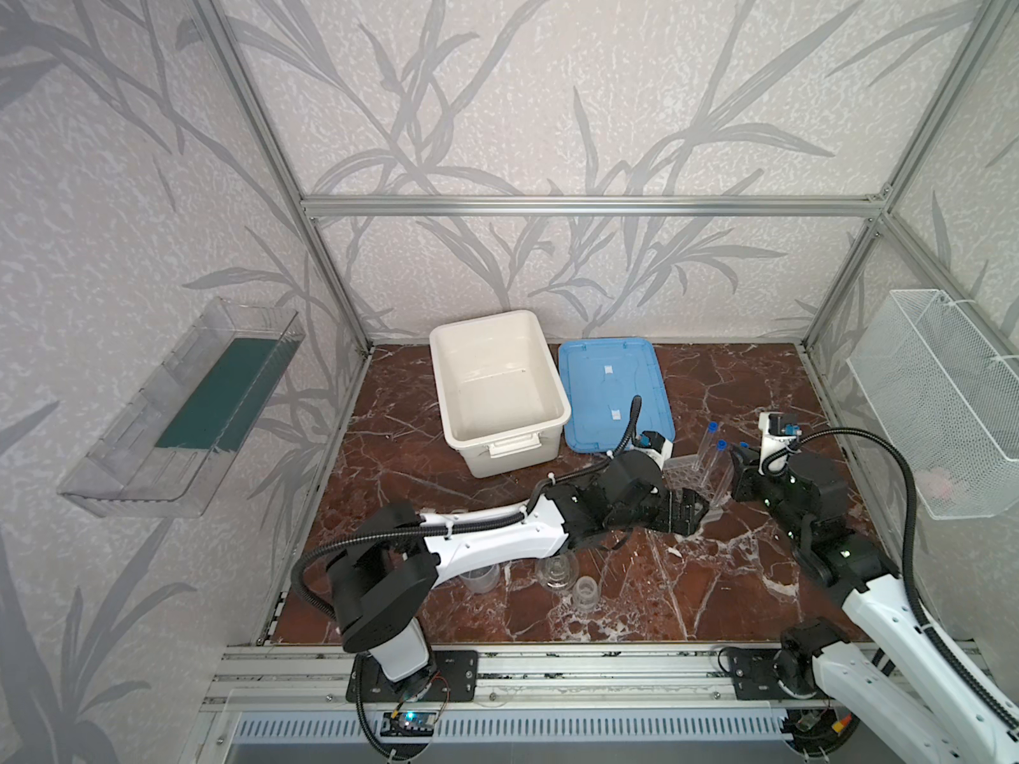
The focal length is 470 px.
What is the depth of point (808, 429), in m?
1.070
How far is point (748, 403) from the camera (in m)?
1.114
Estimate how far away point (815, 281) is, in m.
1.147
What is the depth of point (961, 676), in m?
0.449
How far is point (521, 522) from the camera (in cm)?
53.8
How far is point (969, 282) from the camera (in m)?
0.801
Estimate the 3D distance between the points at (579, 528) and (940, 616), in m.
0.766
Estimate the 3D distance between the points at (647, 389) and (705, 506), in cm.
43.6
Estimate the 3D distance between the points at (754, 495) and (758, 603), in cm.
26.6
